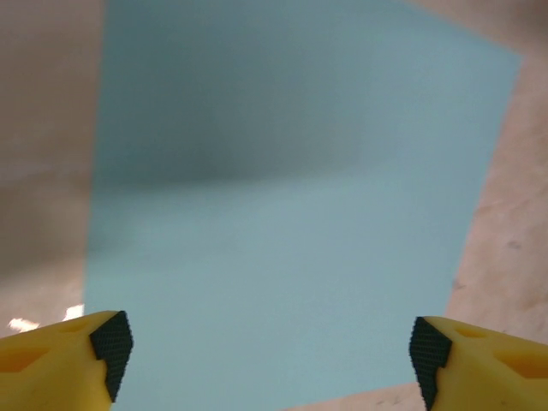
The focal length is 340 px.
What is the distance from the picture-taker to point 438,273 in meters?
0.193

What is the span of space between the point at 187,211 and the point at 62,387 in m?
0.069

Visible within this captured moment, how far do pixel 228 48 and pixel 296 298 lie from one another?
108mm

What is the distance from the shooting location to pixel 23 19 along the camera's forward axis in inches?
3.65

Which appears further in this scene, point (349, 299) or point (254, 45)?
point (349, 299)

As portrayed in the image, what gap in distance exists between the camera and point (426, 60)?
0.152m

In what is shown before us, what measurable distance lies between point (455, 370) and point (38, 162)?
126 mm

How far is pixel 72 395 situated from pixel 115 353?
0.058 feet

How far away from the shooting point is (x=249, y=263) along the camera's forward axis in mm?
141

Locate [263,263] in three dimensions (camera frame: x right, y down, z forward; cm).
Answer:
(-0.2, 2.3, 14.4)

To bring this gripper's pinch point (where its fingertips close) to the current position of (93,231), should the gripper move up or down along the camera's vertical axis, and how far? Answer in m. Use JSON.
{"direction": "up", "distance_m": 0.026}

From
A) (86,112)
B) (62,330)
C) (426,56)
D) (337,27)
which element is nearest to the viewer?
(62,330)

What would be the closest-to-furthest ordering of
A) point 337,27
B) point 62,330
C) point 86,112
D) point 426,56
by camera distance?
point 62,330
point 86,112
point 337,27
point 426,56

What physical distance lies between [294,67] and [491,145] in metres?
0.128

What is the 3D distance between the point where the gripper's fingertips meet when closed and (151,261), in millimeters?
55

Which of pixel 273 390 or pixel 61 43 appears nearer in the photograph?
pixel 61 43

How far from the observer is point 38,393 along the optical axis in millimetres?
60

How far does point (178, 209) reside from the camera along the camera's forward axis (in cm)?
12.3

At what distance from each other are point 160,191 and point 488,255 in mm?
201

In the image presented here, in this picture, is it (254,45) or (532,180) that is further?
(532,180)

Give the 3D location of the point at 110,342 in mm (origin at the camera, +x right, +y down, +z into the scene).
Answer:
(-40, 34, 85)

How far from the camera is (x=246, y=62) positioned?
12.0cm

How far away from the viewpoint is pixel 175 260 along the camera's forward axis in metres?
0.128

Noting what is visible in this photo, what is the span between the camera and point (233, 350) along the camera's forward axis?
0.488 feet

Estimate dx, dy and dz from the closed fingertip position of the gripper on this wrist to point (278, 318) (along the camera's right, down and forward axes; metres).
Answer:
(0.004, 0.016, 0.061)

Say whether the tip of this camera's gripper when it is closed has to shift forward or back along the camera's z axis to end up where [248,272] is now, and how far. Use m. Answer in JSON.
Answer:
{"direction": "forward", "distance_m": 0.048}

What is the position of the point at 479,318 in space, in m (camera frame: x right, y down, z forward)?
(0.141, 0.073, 0.222)
